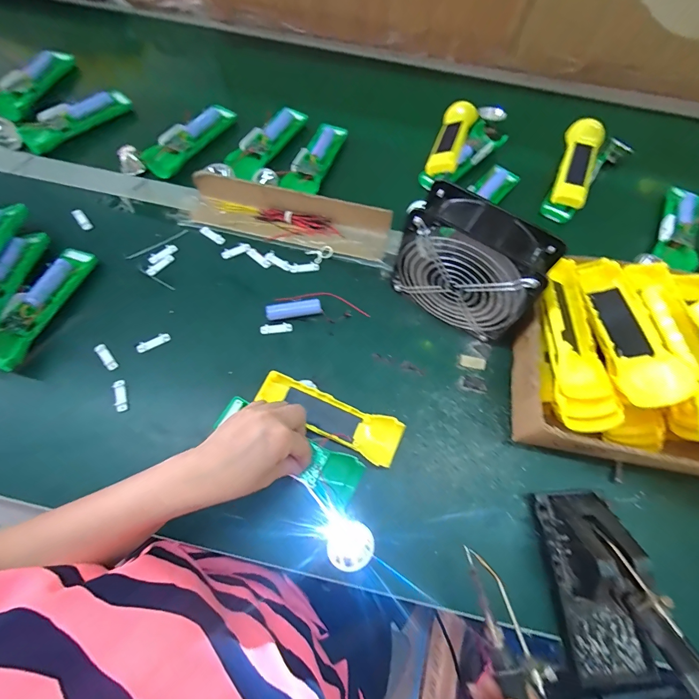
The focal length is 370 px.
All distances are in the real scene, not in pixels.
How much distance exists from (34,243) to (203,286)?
0.744 ft

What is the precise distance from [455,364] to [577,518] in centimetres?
19.7

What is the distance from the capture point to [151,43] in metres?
0.827

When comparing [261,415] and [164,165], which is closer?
[261,415]

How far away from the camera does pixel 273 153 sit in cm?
58.6

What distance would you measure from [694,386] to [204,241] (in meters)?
0.568

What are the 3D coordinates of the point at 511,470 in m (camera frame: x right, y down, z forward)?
(0.180, 0.135, 0.413)

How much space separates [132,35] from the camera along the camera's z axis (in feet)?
2.636

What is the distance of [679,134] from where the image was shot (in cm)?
69.0

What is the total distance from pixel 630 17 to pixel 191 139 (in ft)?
2.442

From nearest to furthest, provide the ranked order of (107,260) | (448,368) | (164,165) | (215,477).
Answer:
(215,477) < (448,368) < (107,260) < (164,165)

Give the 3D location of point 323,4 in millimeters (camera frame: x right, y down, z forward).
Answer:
(-47, -617, 664)

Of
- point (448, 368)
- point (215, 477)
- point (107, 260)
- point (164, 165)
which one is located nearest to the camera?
point (215, 477)

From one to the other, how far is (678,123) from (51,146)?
1.077m

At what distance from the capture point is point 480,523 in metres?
0.392

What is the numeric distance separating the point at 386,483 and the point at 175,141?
57.6 centimetres

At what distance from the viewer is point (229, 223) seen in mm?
526

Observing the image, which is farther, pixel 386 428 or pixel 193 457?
pixel 386 428

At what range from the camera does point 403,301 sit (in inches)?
19.32

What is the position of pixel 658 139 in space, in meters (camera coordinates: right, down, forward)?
(0.574, -0.390, 0.692)

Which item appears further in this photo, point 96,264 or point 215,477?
point 96,264

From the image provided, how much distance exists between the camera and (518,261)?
1.147 ft

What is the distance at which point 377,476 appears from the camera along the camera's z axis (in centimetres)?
40.4
